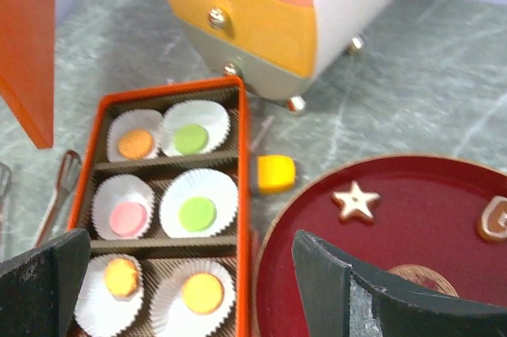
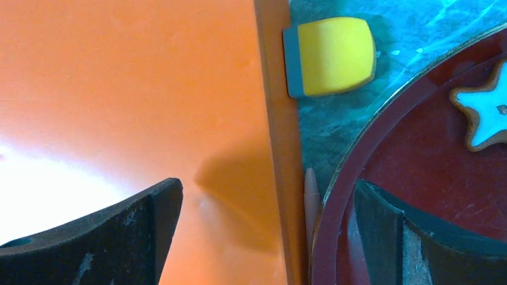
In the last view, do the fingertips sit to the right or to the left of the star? left
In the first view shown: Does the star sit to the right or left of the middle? right
